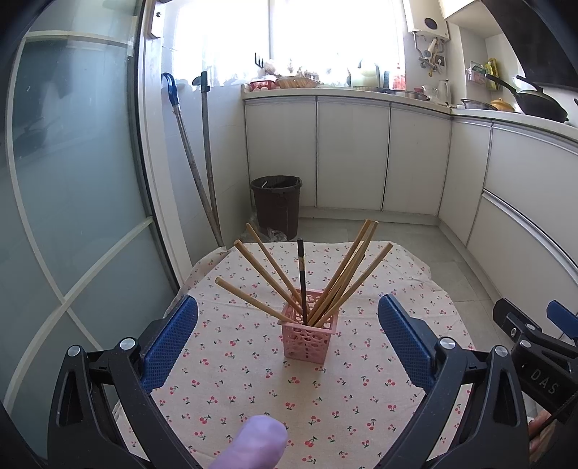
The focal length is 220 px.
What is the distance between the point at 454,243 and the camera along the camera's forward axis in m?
1.05

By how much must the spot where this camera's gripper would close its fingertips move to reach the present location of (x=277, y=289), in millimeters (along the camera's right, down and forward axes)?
(-14, 36, 157)

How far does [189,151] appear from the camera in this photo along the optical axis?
55.7 cm

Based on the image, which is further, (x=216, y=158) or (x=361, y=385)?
(x=216, y=158)

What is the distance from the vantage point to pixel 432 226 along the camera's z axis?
1.27 m

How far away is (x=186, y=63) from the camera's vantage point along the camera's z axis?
527 mm

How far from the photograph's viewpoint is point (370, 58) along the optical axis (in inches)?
44.15

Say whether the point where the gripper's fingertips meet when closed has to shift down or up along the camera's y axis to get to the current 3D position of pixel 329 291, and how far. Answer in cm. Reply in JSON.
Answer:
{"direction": "down", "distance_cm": 4.8}

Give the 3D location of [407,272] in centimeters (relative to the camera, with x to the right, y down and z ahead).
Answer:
(29.8, 9.3, 49.9)

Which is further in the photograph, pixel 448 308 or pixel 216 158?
pixel 216 158

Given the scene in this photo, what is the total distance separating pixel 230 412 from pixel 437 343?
0.32 metres

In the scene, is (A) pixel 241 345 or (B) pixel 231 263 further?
(B) pixel 231 263

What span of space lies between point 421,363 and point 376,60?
1900 mm

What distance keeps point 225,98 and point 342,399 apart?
1140 mm

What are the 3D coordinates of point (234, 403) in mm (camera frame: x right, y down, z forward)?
(-81, 248, 253)

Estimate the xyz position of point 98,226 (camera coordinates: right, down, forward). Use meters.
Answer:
(-0.304, -0.014, 0.258)

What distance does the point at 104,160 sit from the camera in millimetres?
255

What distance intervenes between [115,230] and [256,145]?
3.409 feet

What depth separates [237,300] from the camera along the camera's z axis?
17.81 inches

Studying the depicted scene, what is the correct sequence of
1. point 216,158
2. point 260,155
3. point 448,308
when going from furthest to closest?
point 260,155 → point 216,158 → point 448,308

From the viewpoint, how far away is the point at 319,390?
0.902 ft

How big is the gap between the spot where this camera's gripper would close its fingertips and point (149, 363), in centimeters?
8.8

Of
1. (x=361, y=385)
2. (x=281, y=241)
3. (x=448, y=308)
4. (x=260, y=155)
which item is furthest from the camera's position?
(x=260, y=155)

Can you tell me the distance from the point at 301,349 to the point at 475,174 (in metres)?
1.12

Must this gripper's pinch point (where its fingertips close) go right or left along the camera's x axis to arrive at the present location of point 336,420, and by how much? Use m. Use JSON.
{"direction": "right", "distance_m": 0.067}

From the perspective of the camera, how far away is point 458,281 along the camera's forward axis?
0.81 metres

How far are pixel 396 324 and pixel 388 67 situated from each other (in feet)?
6.39
